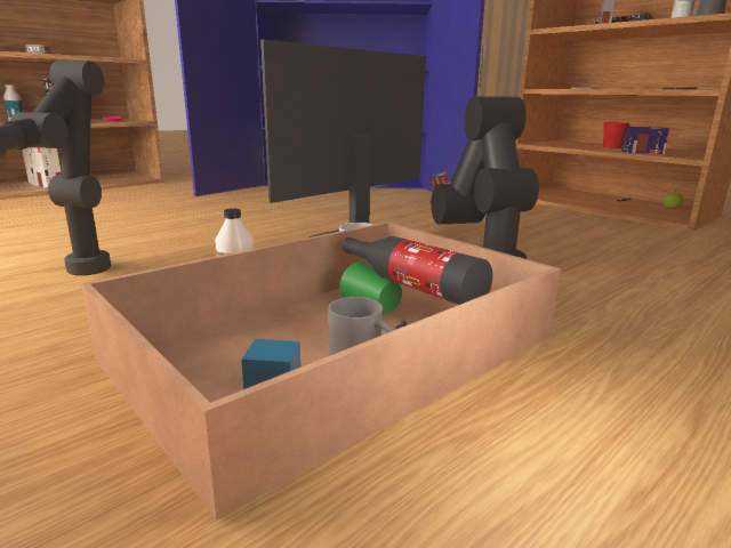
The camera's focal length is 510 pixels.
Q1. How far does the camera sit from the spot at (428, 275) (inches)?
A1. I'd estimate 30.2 inches.

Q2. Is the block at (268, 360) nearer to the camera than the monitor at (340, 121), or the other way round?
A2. The closer one is the block.

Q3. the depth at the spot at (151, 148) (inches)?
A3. Its depth is about 86.3 inches.

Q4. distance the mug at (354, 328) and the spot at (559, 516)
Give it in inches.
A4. My estimate is 13.6 inches.

